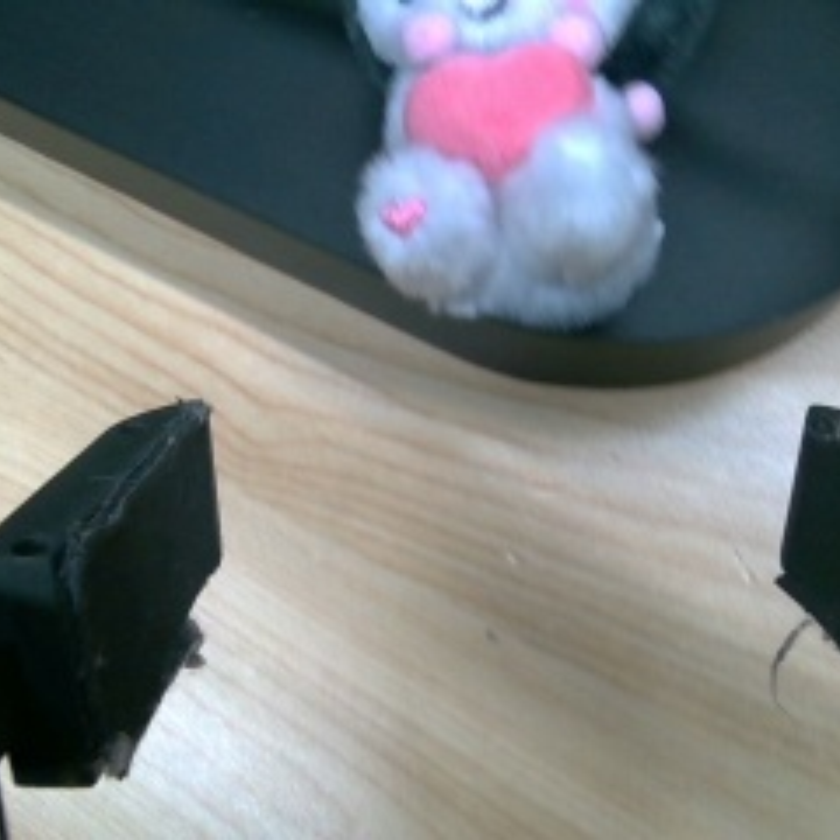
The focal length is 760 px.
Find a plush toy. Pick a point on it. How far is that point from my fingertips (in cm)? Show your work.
Where the fingertips would meet: at (499, 463), depth ≈ 11.2 cm
Plush toy: at (509, 225), depth ≈ 13.0 cm
Forward = object depth - fingertip depth = 13.0 - 11.2 = 1.8 cm
Right of the fingertips ≈ 0.3 cm
Down from the fingertips ≈ -4.0 cm
Straight-line distance = √(forward² + right² + down²) = √(1.8² + 0.3² + (-4.0)²) = 4.4 cm
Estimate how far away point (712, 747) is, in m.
0.14
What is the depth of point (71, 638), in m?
0.06
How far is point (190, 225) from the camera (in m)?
0.18
